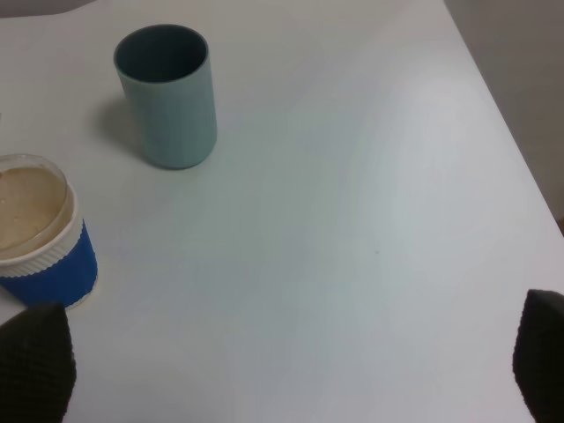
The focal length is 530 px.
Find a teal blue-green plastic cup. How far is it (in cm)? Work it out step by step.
Pixel: (168, 95)
Edge pixels: (152, 26), (195, 164)
Apparent span = √((195 - 152)² + (164 - 26)²) = 145 px
Physical span ≈ 11.3 cm
Depth = focal length · physical span / apparent span = 530 · 11.3 / 145 = 41.3 cm
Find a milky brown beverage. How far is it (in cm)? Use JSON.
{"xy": [27, 207], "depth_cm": 32.7}
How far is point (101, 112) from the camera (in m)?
0.496
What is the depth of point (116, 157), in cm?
46.2
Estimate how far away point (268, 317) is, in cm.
36.7
